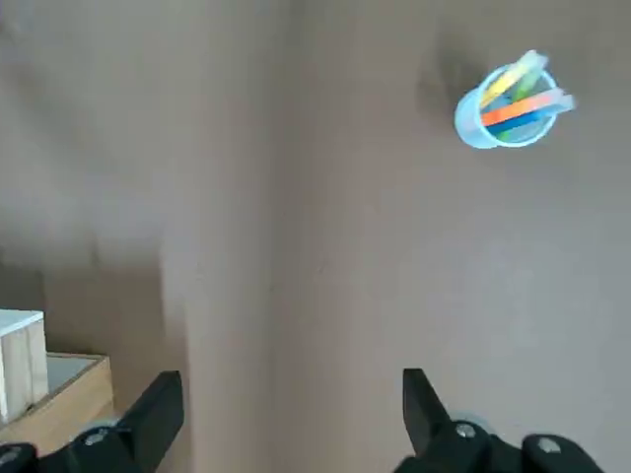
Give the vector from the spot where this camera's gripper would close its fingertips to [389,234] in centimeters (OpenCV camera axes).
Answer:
(11.3, -6.0, 39.2)

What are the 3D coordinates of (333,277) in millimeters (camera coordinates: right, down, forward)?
(25, 58, 566)

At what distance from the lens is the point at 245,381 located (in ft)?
1.994

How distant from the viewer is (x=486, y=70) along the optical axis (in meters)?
0.499

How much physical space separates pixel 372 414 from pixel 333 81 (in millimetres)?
502

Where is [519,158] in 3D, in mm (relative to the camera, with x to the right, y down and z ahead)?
(274, -109, 515)

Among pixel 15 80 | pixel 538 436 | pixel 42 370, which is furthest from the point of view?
pixel 15 80

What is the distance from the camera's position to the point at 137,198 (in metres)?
0.572

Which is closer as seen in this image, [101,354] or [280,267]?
[280,267]

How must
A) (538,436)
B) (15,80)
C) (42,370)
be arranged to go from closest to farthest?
(538,436) < (42,370) < (15,80)

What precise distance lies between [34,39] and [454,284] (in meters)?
0.701

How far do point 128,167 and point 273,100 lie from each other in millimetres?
239

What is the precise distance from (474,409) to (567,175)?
0.368 meters

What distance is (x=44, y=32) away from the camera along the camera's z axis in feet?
1.782

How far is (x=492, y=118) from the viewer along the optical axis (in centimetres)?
46.4

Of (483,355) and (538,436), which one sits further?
(483,355)

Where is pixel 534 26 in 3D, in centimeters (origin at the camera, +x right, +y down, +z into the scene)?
(27.9, -27.2, 48.5)

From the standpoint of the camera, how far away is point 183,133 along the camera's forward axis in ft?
1.802

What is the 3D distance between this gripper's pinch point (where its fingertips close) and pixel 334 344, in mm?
443

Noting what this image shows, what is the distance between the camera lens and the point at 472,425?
0.319ft

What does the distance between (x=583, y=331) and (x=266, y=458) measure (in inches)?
20.81

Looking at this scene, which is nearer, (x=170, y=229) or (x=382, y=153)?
(x=382, y=153)

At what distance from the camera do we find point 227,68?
0.529m

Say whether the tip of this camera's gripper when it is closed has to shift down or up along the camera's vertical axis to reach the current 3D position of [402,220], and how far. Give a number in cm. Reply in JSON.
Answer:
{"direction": "up", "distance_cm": 8.0}

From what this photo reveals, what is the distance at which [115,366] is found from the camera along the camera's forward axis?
62.4 cm

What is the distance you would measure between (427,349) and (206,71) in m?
0.515

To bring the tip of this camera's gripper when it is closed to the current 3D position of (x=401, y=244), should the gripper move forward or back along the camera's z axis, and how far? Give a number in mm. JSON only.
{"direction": "forward", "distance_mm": 393}
